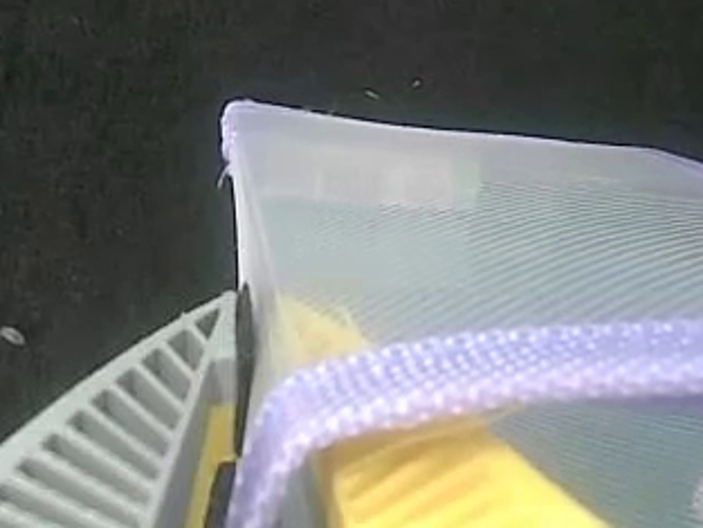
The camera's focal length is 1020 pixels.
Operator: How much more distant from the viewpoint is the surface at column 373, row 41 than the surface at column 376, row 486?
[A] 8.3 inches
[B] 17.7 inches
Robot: A
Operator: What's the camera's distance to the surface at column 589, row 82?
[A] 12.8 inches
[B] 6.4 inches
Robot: A
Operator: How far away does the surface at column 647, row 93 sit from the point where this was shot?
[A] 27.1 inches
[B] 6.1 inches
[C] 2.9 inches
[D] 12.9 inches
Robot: D
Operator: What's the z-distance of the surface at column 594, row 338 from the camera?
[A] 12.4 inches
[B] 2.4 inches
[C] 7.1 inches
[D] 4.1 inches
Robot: D
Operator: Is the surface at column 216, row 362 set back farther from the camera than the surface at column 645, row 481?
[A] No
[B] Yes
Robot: A
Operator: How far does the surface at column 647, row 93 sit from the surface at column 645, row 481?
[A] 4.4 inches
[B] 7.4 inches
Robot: B
